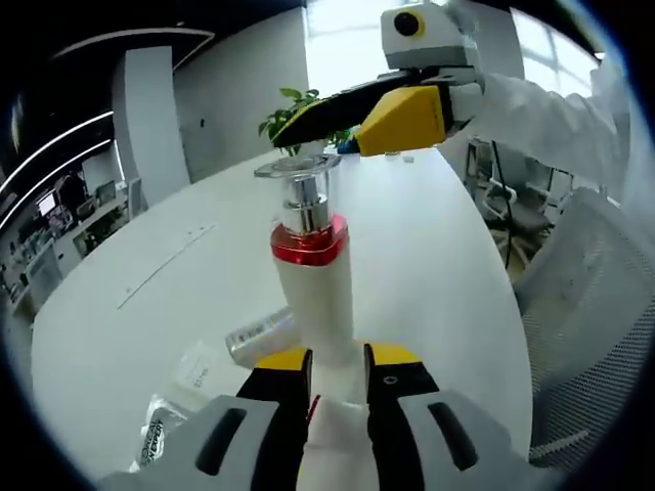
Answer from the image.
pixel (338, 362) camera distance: 0.170 m
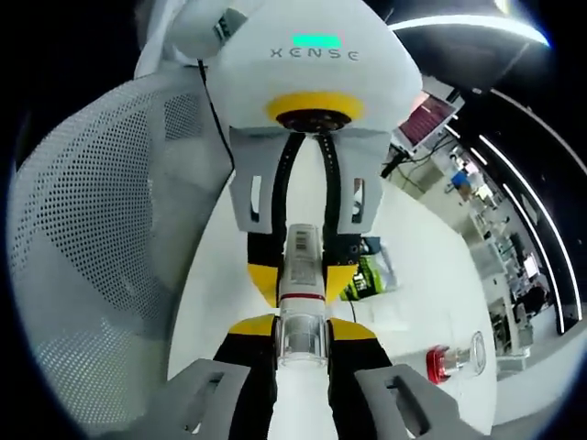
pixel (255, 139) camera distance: 0.093 m
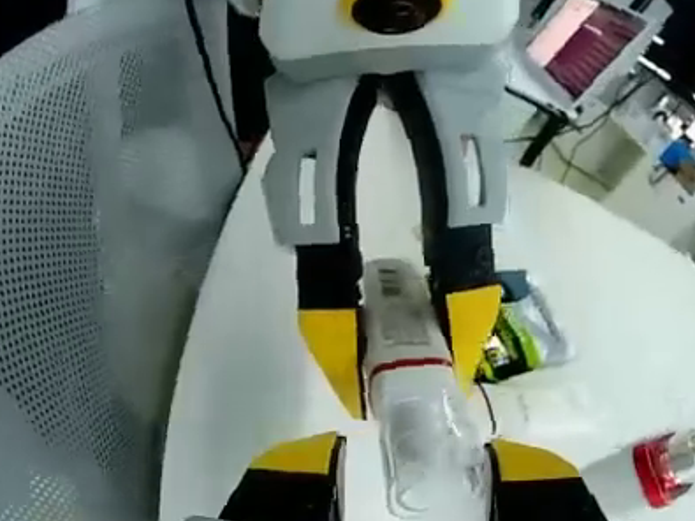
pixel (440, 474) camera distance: 0.086 m
